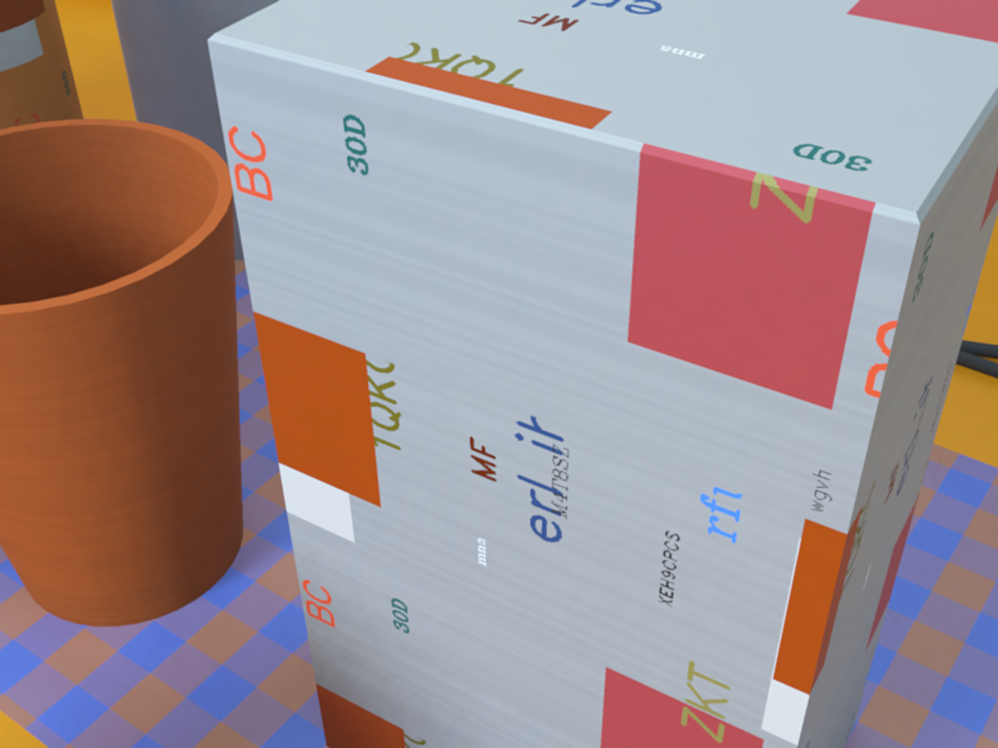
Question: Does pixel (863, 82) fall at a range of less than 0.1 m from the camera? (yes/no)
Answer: no

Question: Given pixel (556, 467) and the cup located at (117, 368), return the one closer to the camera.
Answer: Pixel (556, 467) is closest.

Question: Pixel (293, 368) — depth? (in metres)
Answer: It's 0.192 m away.

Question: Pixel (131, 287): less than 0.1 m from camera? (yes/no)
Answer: no

